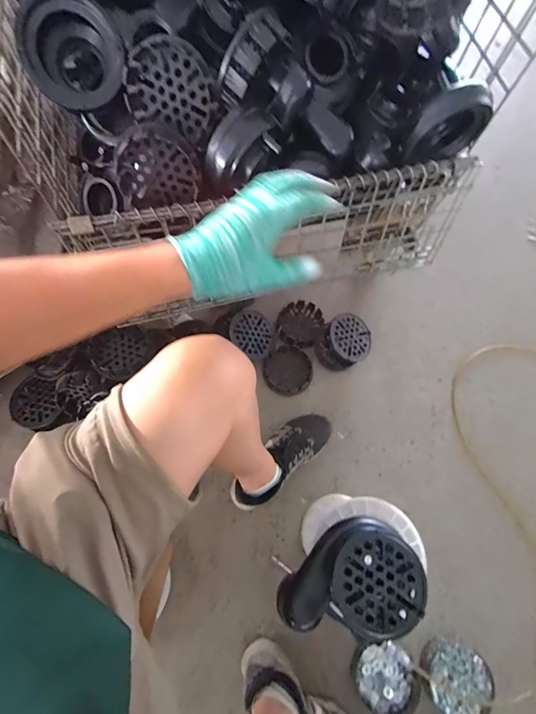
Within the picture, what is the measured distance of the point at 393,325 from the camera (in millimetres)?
958

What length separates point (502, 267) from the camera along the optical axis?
3.304 ft

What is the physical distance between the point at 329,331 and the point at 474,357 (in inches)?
17.24

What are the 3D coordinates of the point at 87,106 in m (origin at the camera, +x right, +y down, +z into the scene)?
(-0.284, -0.394, 0.508)

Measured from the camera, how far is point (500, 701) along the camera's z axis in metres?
0.637

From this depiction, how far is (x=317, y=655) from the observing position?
0.685 m

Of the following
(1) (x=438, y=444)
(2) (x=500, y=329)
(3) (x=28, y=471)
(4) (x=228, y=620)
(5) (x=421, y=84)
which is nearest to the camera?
(3) (x=28, y=471)

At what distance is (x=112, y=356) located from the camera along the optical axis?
728mm

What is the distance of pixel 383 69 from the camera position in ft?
2.031

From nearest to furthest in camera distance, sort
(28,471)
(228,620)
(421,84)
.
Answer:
(28,471) < (421,84) < (228,620)

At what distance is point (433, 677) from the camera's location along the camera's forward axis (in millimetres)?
655

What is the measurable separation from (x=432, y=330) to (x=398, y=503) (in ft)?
1.606

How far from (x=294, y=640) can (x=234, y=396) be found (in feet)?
2.092

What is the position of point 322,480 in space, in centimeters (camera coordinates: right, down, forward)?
(13.5, 30.8, 80.5)

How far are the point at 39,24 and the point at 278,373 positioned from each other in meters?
0.744

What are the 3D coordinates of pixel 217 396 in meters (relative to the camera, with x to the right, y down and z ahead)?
(-0.060, 0.047, 0.384)

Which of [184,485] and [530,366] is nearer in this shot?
[184,485]

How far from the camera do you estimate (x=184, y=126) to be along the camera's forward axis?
530 mm

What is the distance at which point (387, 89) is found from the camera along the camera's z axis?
0.647 metres

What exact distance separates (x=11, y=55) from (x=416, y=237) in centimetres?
77.9

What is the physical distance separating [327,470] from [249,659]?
1.327 feet

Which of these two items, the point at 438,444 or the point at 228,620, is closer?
the point at 228,620

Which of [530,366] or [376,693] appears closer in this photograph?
[376,693]
